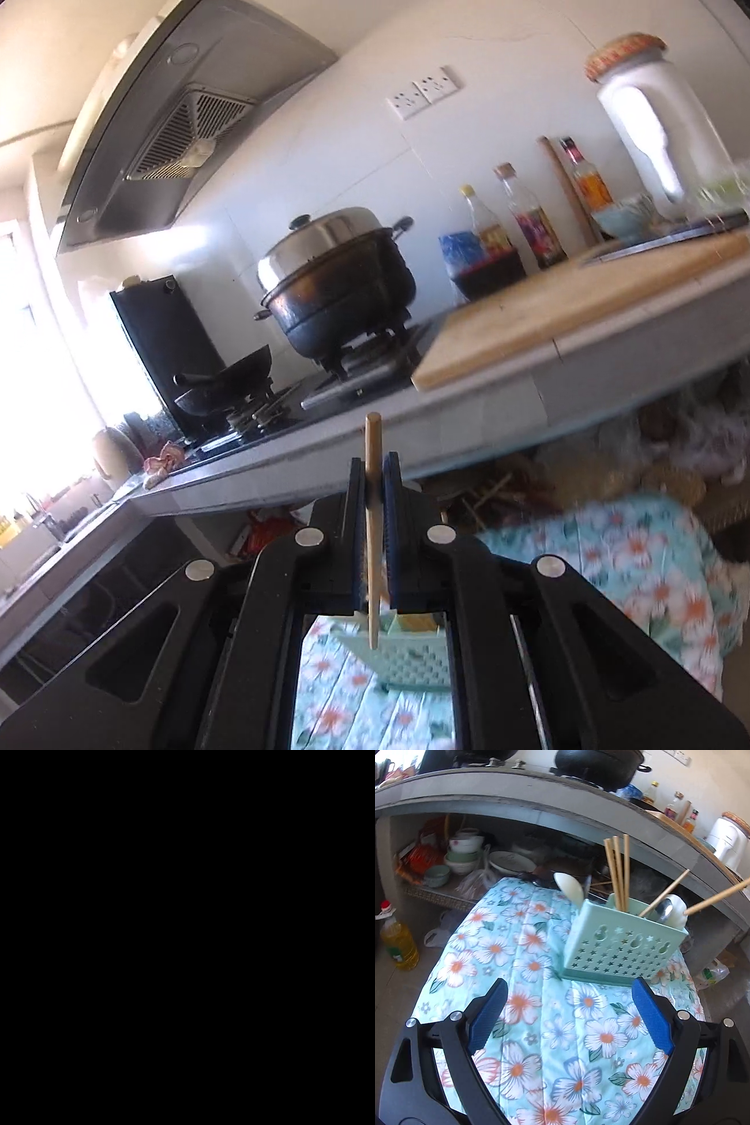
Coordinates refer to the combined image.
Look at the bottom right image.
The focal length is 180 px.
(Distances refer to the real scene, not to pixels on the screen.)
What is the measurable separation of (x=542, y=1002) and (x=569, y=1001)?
0.043 meters

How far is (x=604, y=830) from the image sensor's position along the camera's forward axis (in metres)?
0.298

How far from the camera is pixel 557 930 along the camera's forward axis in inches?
14.10

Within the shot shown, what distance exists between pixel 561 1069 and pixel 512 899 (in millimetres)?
343

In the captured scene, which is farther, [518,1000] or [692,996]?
[692,996]

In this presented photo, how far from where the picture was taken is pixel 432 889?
510mm

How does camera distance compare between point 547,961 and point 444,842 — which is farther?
point 444,842

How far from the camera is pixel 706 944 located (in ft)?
1.892

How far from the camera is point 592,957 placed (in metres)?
0.266

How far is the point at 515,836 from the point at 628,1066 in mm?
947

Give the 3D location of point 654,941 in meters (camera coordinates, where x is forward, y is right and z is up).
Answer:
(0.246, 0.140, -0.007)

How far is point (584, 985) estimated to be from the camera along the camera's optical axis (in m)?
0.286

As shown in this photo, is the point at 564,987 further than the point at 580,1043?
Yes

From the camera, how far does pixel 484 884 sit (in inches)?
21.64

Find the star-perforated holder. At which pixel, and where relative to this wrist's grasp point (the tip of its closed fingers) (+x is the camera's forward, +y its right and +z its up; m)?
(623, 940), offset (0.115, 0.083, 0.028)

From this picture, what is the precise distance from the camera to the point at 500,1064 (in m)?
0.156

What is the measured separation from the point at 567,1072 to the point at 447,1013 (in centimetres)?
17.0

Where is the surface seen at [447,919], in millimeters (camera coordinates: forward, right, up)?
(842, -651, 97)
